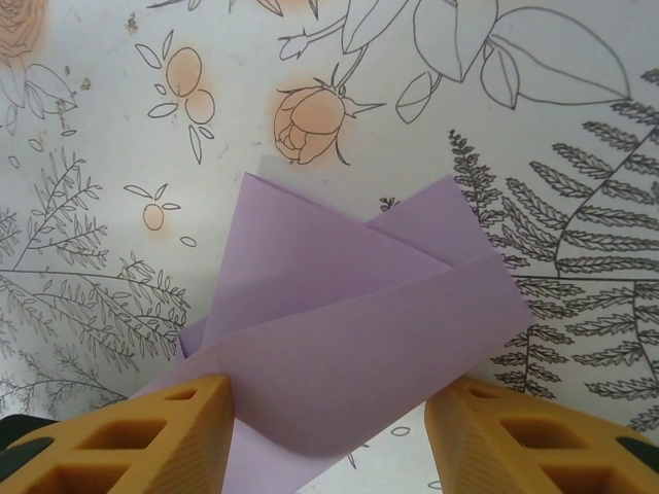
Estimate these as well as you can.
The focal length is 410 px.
From the end effector fingertips to the layered lilac paper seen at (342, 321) it is 21mm.
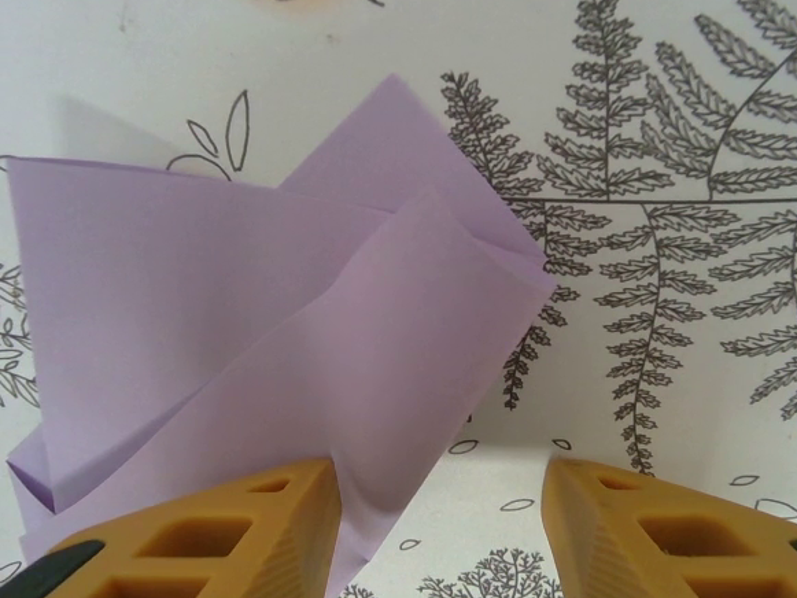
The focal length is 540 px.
From the end effector fingertips to the layered lilac paper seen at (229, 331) it is 44mm.
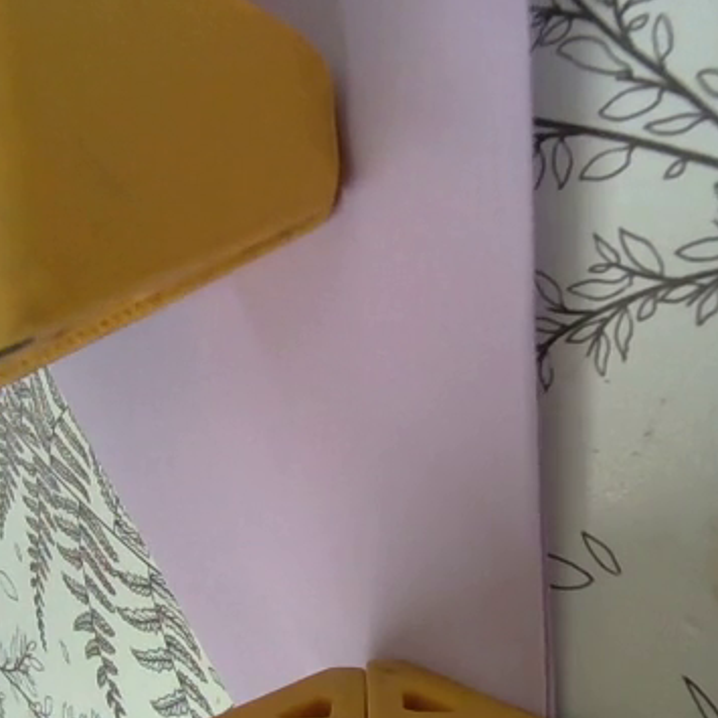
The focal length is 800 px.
From the end effector fingertips to the lilac paper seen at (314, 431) it is 33mm.
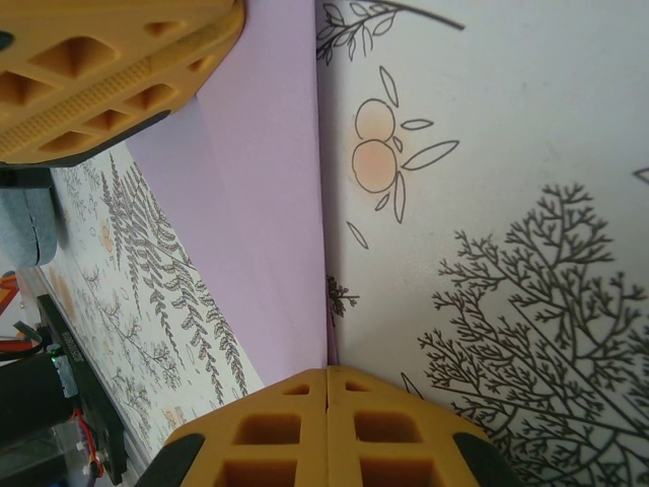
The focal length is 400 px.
From the end effector fingertips to the lilac paper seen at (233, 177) it is 56mm.
